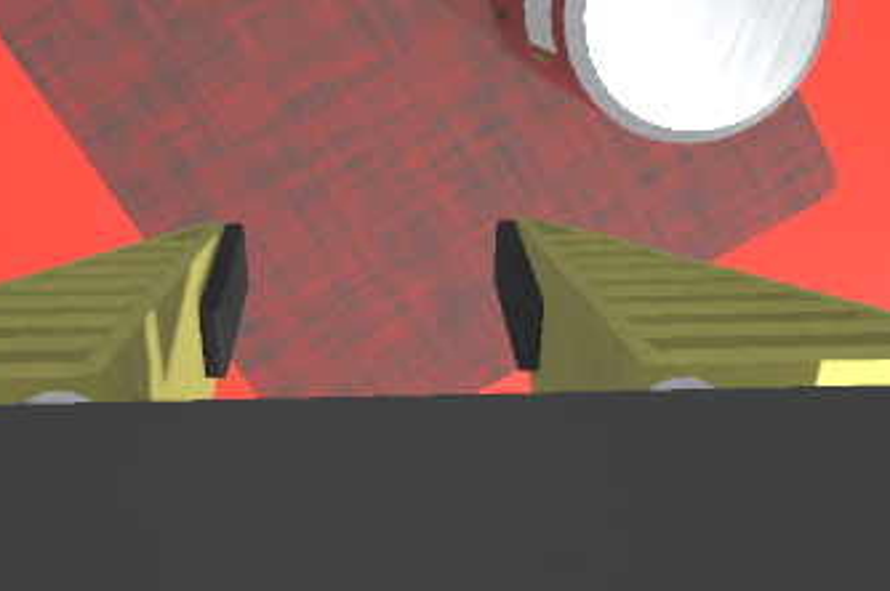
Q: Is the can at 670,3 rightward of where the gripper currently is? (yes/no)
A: yes
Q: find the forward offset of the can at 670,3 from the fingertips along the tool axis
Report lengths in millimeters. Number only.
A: 114
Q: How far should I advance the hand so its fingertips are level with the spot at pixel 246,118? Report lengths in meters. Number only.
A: 0.225
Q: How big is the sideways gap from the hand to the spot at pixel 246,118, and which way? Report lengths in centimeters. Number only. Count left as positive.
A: 4.7
